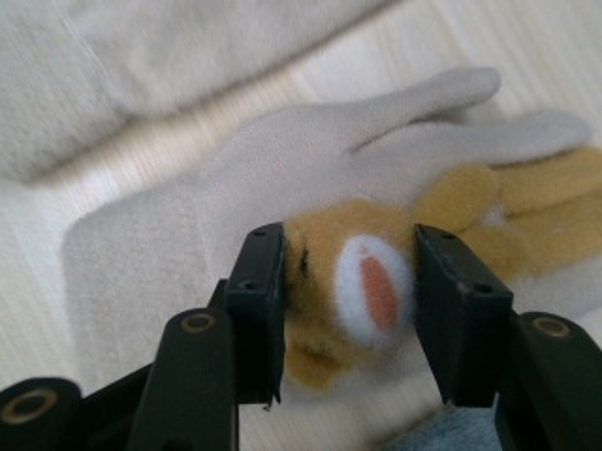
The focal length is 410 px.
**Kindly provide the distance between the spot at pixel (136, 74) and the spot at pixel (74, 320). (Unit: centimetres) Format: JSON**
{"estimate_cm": 8.7}

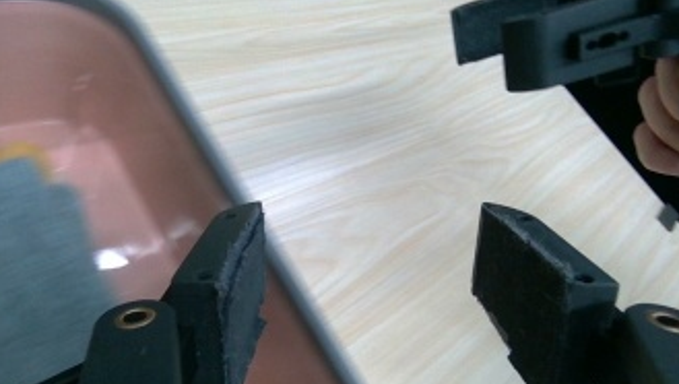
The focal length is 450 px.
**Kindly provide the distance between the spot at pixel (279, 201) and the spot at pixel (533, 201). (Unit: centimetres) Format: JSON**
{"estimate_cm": 25.6}

